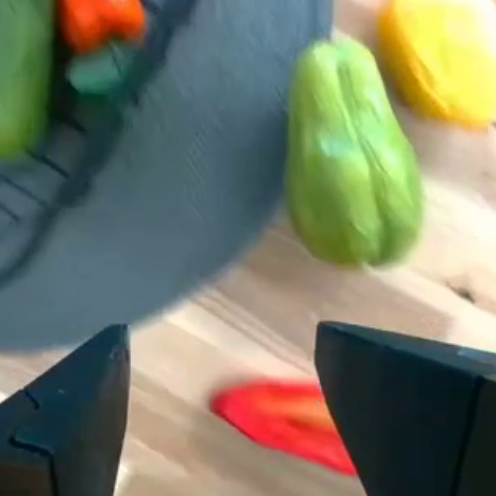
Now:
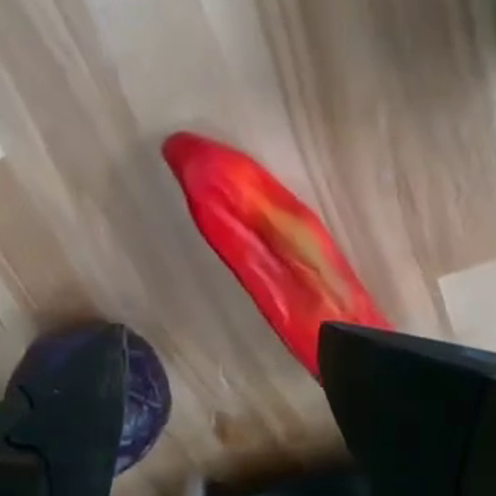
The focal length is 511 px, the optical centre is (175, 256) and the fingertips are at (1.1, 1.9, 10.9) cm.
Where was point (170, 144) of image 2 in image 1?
[211, 403]
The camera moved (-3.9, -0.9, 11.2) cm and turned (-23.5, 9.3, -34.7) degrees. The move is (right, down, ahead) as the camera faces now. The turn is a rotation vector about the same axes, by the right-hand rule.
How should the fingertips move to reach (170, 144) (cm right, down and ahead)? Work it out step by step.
Same point in image 1: (211, 403)
Lens distortion: small
With the camera's turn undone = (211, 403) rotated by (23.5, -9.3, 34.7) degrees = (105, 171)
Shift in x = 105 − 170 = -65 px
Pixels from centre = 105 − 175 = -70 px
Depth = (focal length × move right − pixels from centre × move ahead) ÷ shift = (511 × (-3.9) − (-70) × 11.2) ÷ (-65) = (-1992.9 − (-784)) ÷ (-65) = -1208.9 ÷ (-65) = 18.6 cm
Right of the camera = (x − centre x) × depth ÷ focal length = (170 − 175) × 18.6 ÷ 511 = -0.2 cm
Down from the camera = (y − centre y) × depth ÷ focal length = (144 − 256) × 18.6 ÷ 511 = -4.1 cm
From the fingertips = (right, down, depth) − fingertips = (-0.2, -4.1, 18.6) − (1.1, 1.9, 10.9) = (-1.3, -6.0, 7.7) cm
Between the fingers? no
